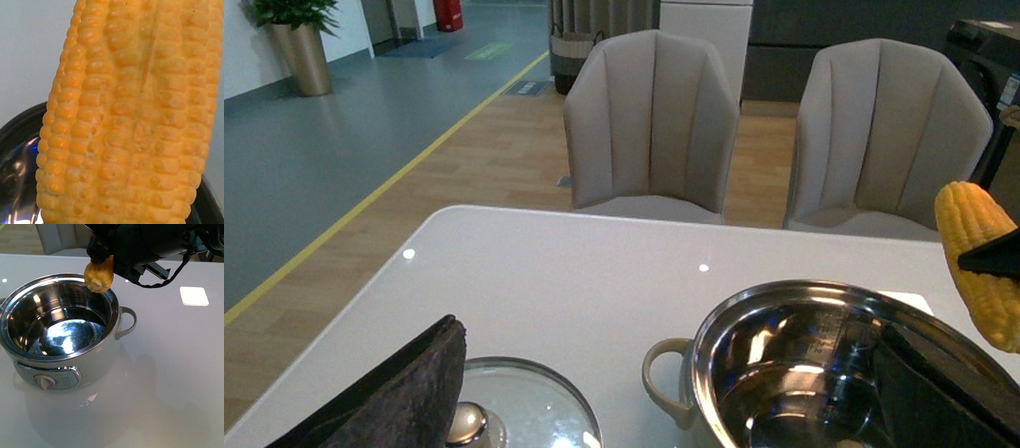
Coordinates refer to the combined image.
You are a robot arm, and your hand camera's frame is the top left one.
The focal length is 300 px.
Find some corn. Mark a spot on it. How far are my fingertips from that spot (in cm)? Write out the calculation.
Where the fingertips would meet: at (103, 213), depth ≈ 10.0 cm
Corn: at (132, 143), depth ≈ 6.9 cm
Forward = object depth - fingertip depth = 6.9 - 10.0 = -3.1 cm
Right of the fingertips ≈ 0.4 cm
Down from the fingertips ≈ -2.3 cm
Distance = √(forward² + right² + down²) = √((-3.1)² + 0.4² + (-2.3)²) = 3.9 cm
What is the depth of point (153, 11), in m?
0.071
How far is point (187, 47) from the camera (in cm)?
7.0
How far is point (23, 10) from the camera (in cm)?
48.6
